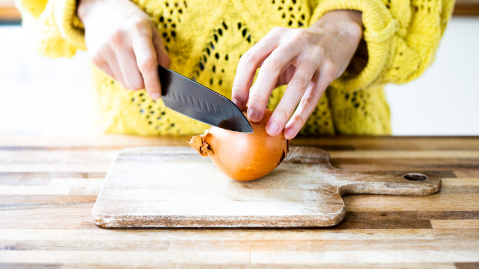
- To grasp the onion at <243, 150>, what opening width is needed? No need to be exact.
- approximately 78 mm
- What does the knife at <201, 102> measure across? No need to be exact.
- approximately 36 mm
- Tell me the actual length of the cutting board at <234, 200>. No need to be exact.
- approximately 376 mm
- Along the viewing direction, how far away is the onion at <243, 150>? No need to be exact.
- approximately 585 mm
